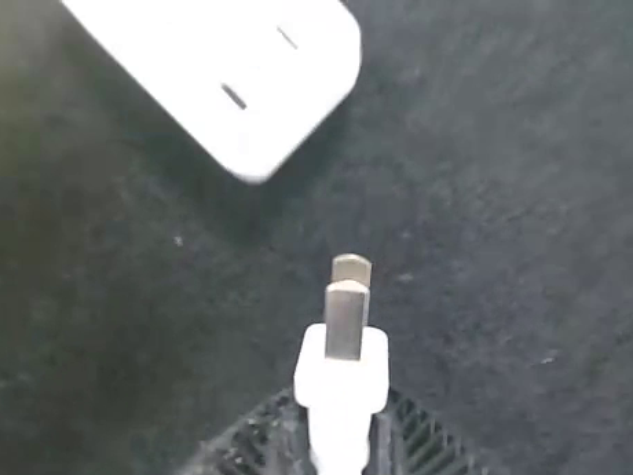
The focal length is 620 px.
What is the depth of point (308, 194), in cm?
12.6
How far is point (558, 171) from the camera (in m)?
0.13
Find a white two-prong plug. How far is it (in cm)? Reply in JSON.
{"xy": [341, 372], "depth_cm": 10.8}
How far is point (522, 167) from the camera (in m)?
0.13
